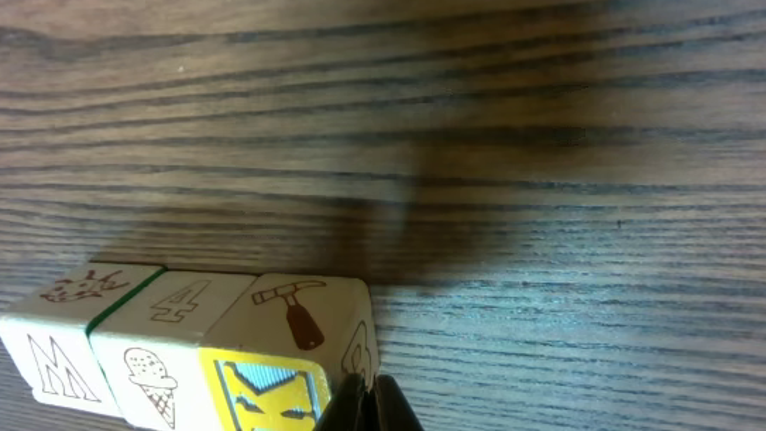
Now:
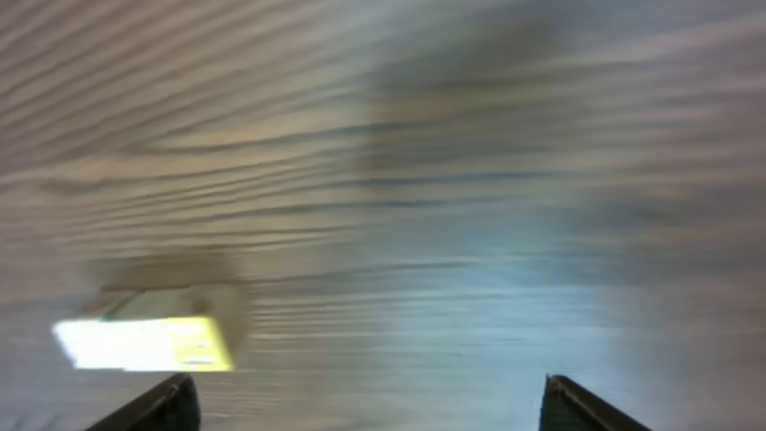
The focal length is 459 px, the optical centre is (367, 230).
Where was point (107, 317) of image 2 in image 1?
[97, 322]
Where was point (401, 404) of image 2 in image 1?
out of view
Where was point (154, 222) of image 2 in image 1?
[208, 138]
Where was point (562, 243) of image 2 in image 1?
out of view
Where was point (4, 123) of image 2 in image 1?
out of view
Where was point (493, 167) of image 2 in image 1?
out of view
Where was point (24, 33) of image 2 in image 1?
out of view
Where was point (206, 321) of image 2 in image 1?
[319, 366]
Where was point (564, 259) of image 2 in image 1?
out of view
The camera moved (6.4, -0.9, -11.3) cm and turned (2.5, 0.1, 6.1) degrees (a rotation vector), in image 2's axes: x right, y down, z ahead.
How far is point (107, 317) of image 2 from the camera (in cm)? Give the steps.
Match in image 1: (97, 322)
Lens distortion: small
Corrected for the turn = (97, 322) rotated by (-2.5, -0.1, -6.1) degrees = (105, 372)
Parallax in y = 372 - 317 = 55 px
Pixels from centre = 372 - 230 = 142 px
Depth = (focal length · move down - pixels from centre · move ahead) / parallax = (459 · (-0.9) - 142 · (-11.3)) / 55 = (-413.1 - (-1604.6)) / 55 = 1191.5 / 55 = 21.7 cm
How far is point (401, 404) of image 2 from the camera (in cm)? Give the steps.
Match in image 1: out of view, so can't triangulate
Depth by eye ≈ 23.4 cm
